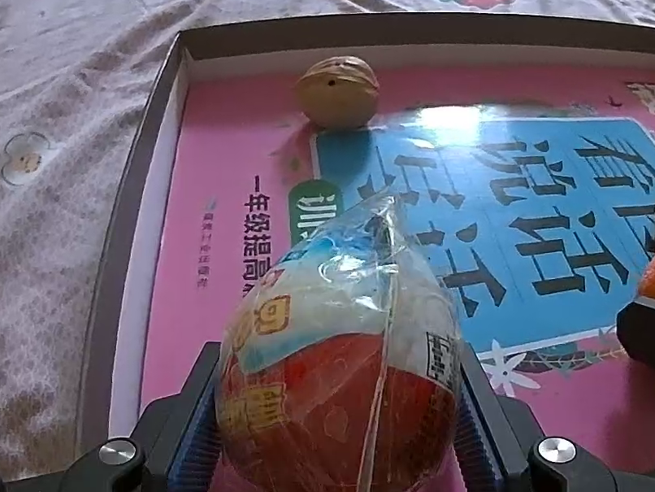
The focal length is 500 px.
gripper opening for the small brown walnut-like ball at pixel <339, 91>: 34 mm
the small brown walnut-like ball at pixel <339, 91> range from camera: 200 mm
